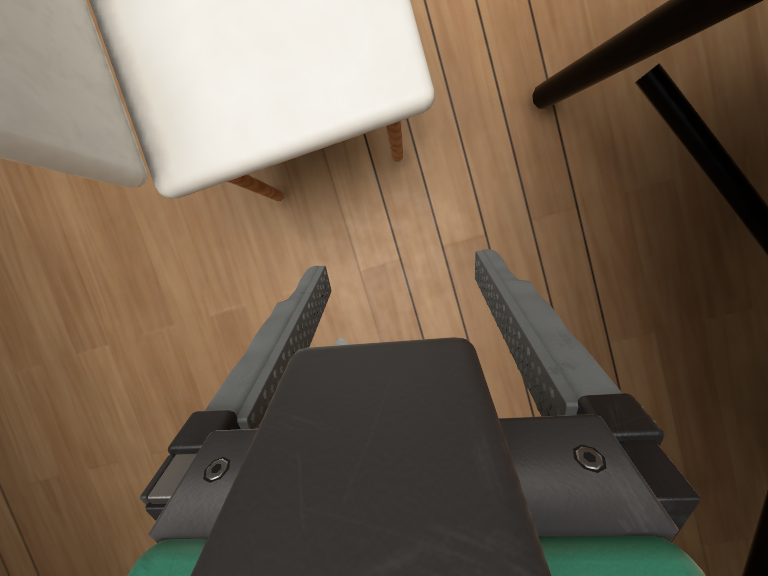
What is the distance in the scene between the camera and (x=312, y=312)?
13.8 cm

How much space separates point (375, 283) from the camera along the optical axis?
3.290 ft

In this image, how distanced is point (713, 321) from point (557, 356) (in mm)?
1280

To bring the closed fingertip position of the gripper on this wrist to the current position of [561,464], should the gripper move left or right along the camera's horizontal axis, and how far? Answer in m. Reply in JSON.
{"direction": "right", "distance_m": 0.021}

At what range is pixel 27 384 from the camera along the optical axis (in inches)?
45.79

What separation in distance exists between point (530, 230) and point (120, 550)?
1.97 m

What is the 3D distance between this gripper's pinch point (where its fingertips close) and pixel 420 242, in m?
0.83

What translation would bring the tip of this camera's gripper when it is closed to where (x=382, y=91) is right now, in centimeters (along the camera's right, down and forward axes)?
(-1.2, -31.6, 33.2)

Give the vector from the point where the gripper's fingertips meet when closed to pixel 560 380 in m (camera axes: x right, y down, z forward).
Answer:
(0.037, 0.033, -0.089)

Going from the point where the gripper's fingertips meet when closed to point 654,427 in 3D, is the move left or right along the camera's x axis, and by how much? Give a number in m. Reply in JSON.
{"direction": "right", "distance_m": 0.048}

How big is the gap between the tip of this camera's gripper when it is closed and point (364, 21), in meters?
0.53

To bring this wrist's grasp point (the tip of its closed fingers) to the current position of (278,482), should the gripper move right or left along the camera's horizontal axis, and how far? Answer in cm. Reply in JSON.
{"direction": "left", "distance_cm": 2.0}

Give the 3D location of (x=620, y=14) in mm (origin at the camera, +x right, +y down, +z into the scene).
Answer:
(669, -774, 855)

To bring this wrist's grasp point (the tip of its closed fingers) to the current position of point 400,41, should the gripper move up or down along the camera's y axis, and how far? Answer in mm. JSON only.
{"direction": "up", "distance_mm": 390}

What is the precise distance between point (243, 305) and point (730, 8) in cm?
124.8

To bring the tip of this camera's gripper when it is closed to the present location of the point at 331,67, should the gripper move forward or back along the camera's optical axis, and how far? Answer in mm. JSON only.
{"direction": "forward", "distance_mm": 334}

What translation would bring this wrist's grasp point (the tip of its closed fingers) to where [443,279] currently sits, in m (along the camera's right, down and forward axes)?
(0.184, -0.019, 0.814)

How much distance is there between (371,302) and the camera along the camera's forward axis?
101.1cm

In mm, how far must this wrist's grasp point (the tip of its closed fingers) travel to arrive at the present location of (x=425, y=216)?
835

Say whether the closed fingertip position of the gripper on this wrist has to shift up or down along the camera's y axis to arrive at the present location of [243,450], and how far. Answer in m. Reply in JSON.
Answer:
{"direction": "down", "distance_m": 0.042}
